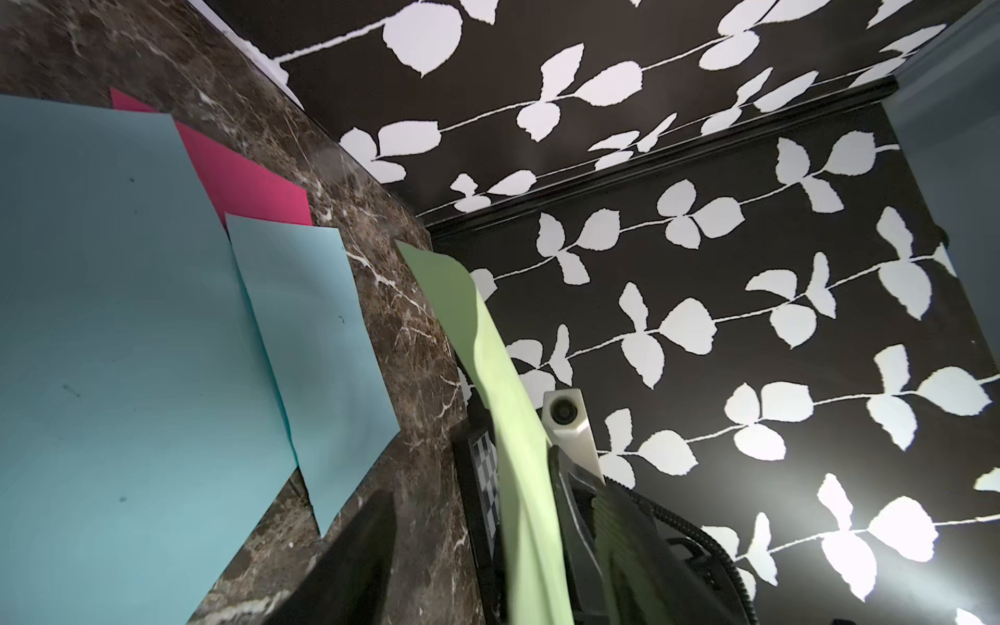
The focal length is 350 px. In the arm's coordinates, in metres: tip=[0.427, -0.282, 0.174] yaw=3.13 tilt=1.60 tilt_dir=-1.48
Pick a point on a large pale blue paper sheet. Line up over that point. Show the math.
Large pale blue paper sheet: at (136, 325)
Where the gripper would land: (32, 622)
Gap right in the picture: about -0.066 m (as if seen from straight overhead; perspective puts the point's pixel right of the landing spot)
Gap up in the picture: about 0.077 m
Picture right, in the arm's axes = (cos(yaw), sin(yaw)) = (cos(3.13), sin(3.13)) = (-1.000, 0.012)
Picture up, in the arm's axes = (-sin(yaw), cos(yaw)) = (-0.012, -1.000)
Move = gap right * picture right + gap up * picture up = -0.066 * (-1.000, 0.012) + 0.077 * (-0.012, -1.000) = (0.065, -0.078) m
Goal = tip + move = (0.427, -0.282) + (0.065, -0.078) = (0.492, -0.360) m
Length of the move = sqrt(0.065^2 + (-0.078)^2) = 0.102 m
Lined up already (within 0.02 m)? 0.102 >= 0.02, so no
